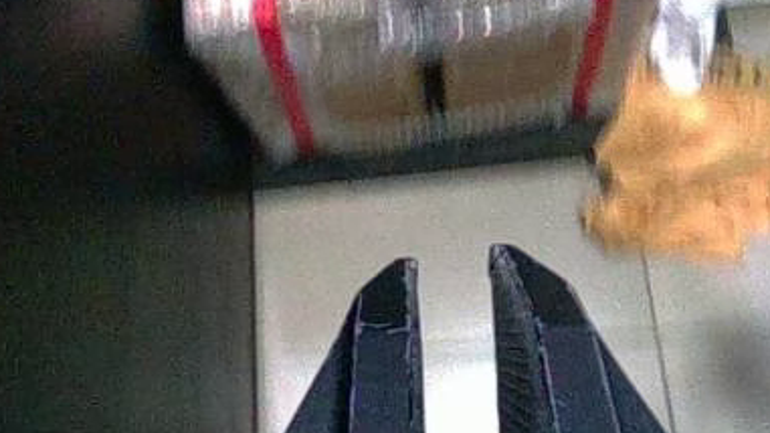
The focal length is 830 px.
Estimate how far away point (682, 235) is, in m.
0.72
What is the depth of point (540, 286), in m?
0.10
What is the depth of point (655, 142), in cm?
70.6
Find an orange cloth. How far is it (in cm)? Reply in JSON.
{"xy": [698, 168], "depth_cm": 70.3}
